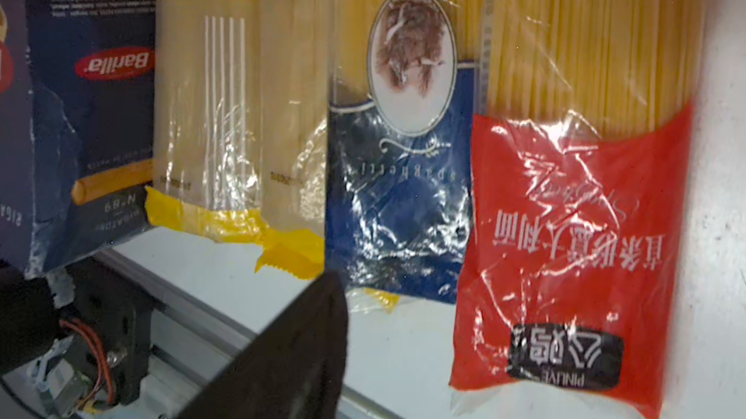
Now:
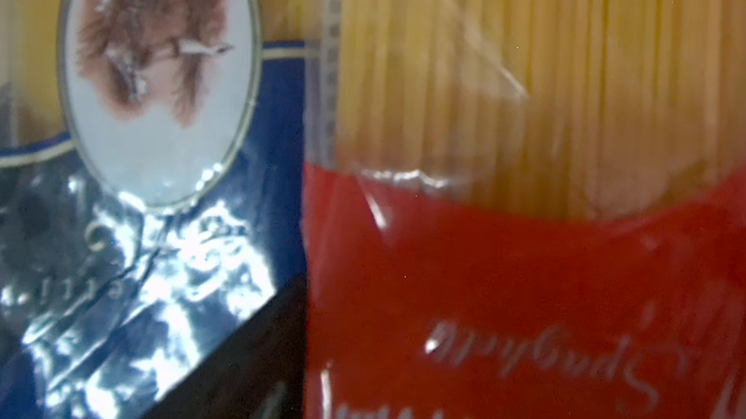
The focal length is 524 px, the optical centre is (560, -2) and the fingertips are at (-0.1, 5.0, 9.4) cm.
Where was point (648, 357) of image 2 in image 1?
[627, 199]
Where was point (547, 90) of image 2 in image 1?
[581, 86]
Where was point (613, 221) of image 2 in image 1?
[611, 141]
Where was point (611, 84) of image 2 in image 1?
[610, 85]
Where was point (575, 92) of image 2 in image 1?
[594, 88]
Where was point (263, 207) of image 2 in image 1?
[457, 135]
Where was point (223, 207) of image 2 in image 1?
[439, 134]
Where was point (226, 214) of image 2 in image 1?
[441, 137]
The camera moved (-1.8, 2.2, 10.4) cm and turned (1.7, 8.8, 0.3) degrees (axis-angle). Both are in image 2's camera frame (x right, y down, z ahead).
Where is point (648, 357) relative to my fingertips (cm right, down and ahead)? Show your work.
Match in image 1: (627, 199)
Lens distortion: small
With the camera's turn undone = (627, 199) rotated by (-1.7, -8.8, -0.3) degrees = (548, 215)
Disparity in y = 215 - 357 = -142 px
Pixels from centre = 215 - (-2) = 217 px
Depth = (focal length * move down - pixels from centre * move ahead) / disparity = (524 * 2.2 - 217 * 10.4) / (-142) = (1152.8 - 2256.8) / (-142) = -1104 / (-142) = 7.8 cm
Right of the camera ~ 1.3 cm
Down from the camera ~ 5.0 cm
Offset = (right, down, depth) - fingertips = (1.3, 5.0, 7.8) - (-0.1, 5.0, 9.4) = (1.4, 0.0, -1.6) cm
Between the fingers? yes
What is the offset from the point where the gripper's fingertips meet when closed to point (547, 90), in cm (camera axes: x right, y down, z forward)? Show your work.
Match in image 1: (581, 86)
Lens distortion: small
With the camera's turn undone = (581, 86) rotated by (-1.7, -8.8, -0.3) degrees = (501, 103)
Disparity in x = 501 - 547 = -46 px
Pixels from centre = 501 - 560 = -59 px
Depth = (focal length * move right - pixels from centre * move ahead) / disparity = (524 * (-1.8) - (-59) * 10.4) / (-46) = (-943.2 - (-613.6)) / (-46) = -329.6 / (-46) = 7.2 cm
Right of the camera = (x - centre x) * depth / focal length = (547 - 560) * 7.2 / 524 = -0.2 cm
Down from the camera = (y - centre y) * depth / focal length = (90 - (-2)) * 7.2 / 524 = 1.3 cm
Offset = (right, down, depth) - fingertips = (-0.2, 1.3, 7.2) - (-0.1, 5.0, 9.4) = (-0.1, -3.7, -2.2) cm
Between the fingers? no
